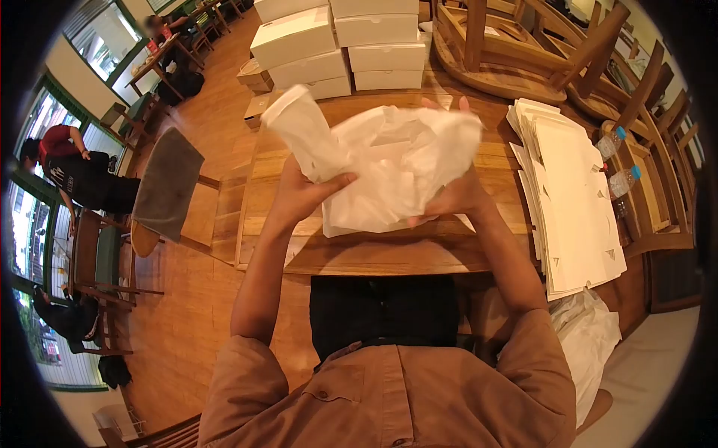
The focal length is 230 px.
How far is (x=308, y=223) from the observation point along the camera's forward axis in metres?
0.42

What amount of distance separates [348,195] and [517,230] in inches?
12.89

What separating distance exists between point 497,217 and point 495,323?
439 mm

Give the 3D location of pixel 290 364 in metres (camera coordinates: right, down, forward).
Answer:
(-0.389, 0.804, 1.077)

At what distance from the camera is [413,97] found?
0.51m

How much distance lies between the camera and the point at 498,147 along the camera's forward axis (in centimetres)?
42.8

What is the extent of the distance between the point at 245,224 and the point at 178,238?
0.47 m

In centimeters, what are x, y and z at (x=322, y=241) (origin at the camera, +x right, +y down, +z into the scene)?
(-6.7, 3.5, 40.7)

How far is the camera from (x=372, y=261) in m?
0.39

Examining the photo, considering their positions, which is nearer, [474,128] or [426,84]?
[474,128]

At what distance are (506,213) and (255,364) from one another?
50.8 centimetres

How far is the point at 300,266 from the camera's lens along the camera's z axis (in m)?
0.40

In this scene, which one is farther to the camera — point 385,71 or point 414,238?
point 385,71

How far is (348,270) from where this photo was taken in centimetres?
38.7

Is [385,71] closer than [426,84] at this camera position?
Yes

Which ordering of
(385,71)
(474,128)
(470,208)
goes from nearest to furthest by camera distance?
(474,128)
(470,208)
(385,71)

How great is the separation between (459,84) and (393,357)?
65.1 centimetres

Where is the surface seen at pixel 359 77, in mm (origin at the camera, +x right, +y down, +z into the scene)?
(-1, -342, 471)

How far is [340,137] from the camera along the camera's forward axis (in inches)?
10.53

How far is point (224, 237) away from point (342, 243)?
64.5cm

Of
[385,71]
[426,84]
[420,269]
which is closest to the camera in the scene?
[420,269]

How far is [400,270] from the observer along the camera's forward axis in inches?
14.85

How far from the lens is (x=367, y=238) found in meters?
0.40
